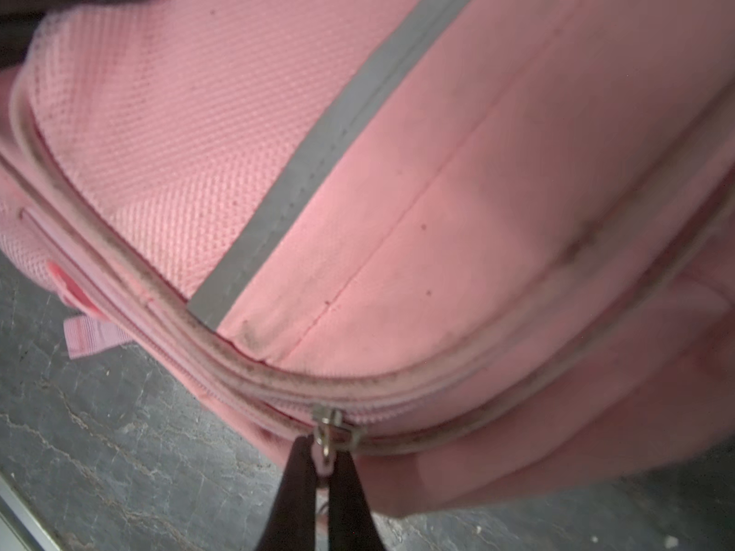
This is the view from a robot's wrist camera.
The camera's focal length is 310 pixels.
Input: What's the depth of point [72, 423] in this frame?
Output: 18.5 cm.
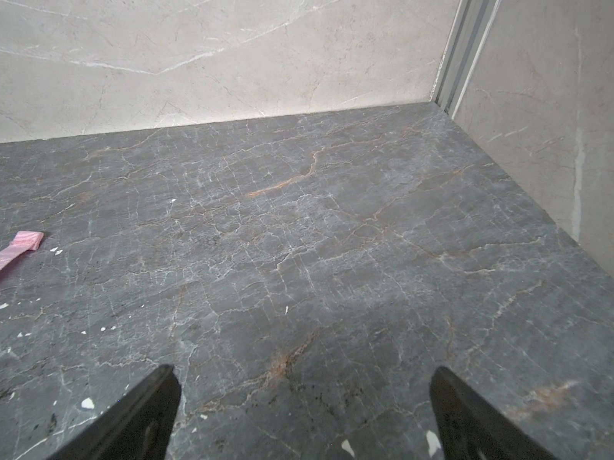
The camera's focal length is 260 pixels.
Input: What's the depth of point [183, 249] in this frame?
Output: 23.8 cm.
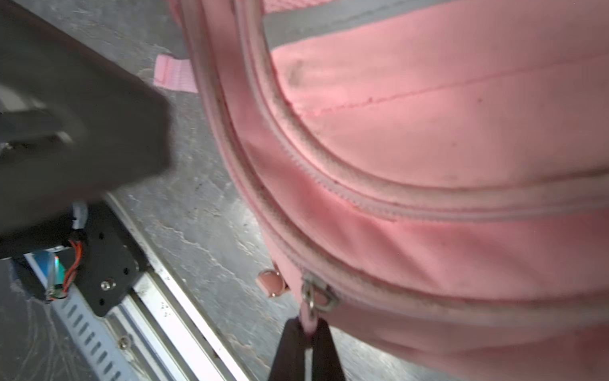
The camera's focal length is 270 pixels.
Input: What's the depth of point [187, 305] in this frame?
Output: 24.3 cm.
